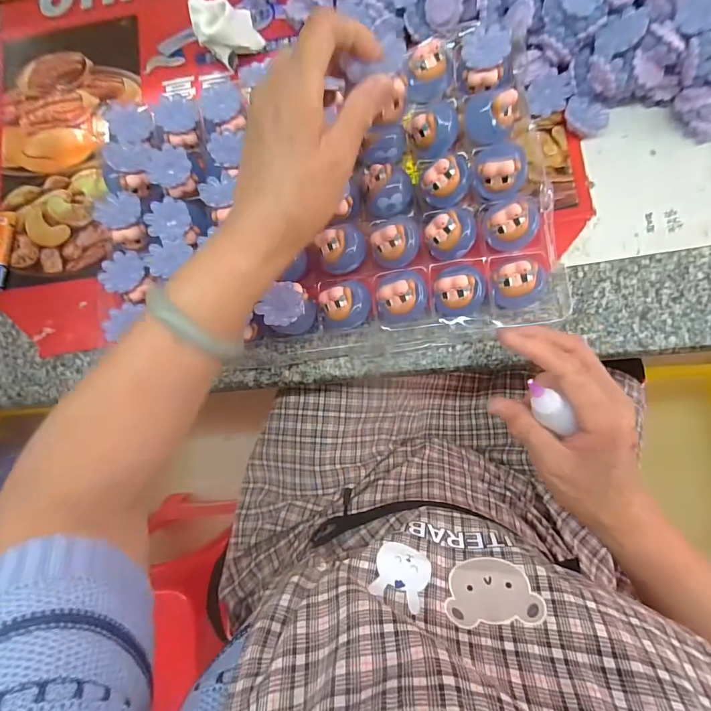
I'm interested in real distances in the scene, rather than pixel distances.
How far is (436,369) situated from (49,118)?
1.589ft

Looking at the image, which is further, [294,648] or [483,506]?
[483,506]

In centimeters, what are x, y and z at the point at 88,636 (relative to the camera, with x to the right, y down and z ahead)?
(-12.2, 12.8, 18.2)

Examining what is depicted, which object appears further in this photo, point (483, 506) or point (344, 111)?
point (483, 506)

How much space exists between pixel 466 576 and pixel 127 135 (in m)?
0.44

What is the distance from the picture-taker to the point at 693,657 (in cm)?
20.4

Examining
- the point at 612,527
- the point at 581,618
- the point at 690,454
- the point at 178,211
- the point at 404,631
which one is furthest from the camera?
the point at 690,454

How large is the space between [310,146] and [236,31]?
0.857ft

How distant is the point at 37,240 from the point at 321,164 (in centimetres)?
35.3

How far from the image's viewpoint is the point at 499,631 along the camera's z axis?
0.682ft

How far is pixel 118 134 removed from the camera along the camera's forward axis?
354mm

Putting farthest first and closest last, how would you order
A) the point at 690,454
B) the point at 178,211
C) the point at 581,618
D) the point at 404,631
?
the point at 690,454
the point at 178,211
the point at 581,618
the point at 404,631

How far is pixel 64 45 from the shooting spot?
43.8 centimetres

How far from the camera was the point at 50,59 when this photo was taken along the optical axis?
0.43 metres

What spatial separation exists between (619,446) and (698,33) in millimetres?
329

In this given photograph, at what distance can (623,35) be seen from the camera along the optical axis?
318 millimetres

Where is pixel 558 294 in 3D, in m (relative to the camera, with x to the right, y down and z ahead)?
(0.172, -0.052, 0.339)

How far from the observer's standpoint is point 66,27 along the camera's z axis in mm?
439

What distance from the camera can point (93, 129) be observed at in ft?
1.38

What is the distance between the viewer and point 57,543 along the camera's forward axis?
0.21 m

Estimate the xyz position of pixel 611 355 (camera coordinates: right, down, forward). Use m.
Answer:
(0.213, 0.000, 0.332)

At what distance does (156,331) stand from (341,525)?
25.1 centimetres

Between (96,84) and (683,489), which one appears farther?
(683,489)
